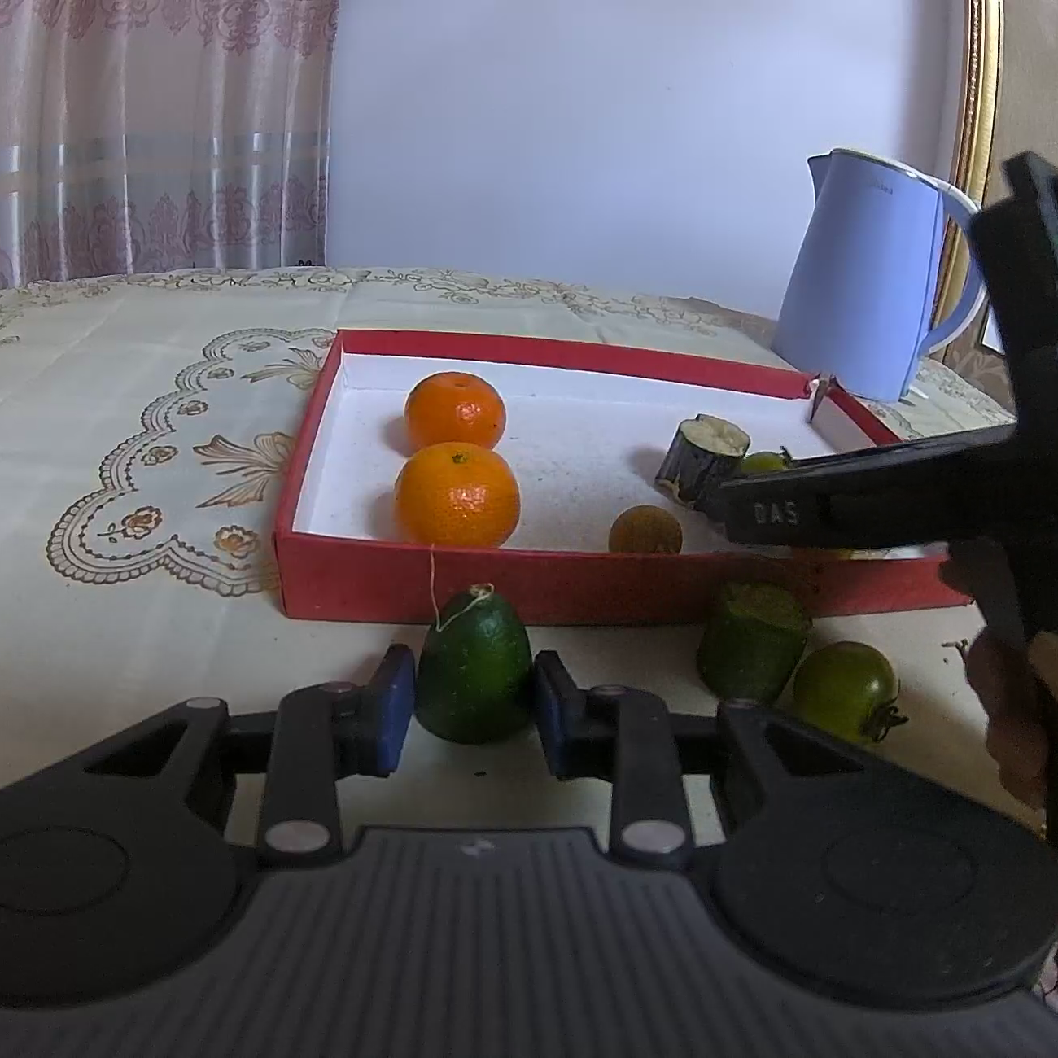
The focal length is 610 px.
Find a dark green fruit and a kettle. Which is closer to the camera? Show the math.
Dark green fruit: pixel (474, 670), depth ≈ 13.9 cm
Kettle: pixel (858, 303), depth ≈ 45.3 cm
Compare the depths: 13.9 < 45.3
Closer to the camera: dark green fruit
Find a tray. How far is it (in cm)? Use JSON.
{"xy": [596, 417], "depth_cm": 32.9}
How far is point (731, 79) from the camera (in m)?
0.82
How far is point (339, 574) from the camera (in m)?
0.17
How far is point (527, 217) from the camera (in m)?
1.10
